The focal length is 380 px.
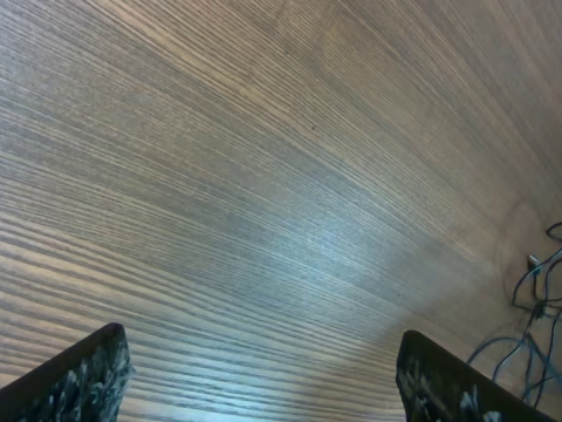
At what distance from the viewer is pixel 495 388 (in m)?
0.066

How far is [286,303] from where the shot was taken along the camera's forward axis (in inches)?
12.44

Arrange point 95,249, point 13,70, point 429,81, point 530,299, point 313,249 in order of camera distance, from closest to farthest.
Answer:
point 13,70, point 95,249, point 313,249, point 429,81, point 530,299

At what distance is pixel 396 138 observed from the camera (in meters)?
0.336

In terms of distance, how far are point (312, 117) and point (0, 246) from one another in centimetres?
21.6

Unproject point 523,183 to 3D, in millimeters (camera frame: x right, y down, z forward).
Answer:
(292, -33, 462)

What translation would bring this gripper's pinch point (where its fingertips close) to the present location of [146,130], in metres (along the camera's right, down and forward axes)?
(-0.077, -0.083, 0.132)

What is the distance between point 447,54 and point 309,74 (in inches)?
5.95

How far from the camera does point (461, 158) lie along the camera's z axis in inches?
15.37

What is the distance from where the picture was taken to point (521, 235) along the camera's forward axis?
0.490 meters

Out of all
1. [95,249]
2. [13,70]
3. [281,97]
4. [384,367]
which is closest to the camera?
[13,70]

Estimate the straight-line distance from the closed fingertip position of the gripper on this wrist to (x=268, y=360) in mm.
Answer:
245

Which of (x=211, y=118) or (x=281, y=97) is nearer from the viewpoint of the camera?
(x=211, y=118)

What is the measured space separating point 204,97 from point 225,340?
0.181 m

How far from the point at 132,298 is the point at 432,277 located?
310 mm

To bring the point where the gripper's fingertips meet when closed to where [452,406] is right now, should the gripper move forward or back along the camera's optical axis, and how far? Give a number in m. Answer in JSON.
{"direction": "back", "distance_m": 0.021}

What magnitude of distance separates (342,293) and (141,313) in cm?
17.8

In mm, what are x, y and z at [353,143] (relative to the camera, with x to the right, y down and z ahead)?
(59, -55, 312)

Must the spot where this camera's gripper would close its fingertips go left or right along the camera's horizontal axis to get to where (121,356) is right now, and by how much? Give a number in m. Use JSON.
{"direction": "left", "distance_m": 0.037}

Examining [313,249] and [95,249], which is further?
[313,249]

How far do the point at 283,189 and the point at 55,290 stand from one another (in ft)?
0.542

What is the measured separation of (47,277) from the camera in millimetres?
218

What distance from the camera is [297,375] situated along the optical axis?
13.54 inches

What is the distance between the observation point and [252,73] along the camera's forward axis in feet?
0.832

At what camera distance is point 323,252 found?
1.063 feet

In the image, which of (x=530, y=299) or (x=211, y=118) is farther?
(x=530, y=299)

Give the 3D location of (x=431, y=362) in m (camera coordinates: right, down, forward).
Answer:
(0.032, 0.033, 0.082)
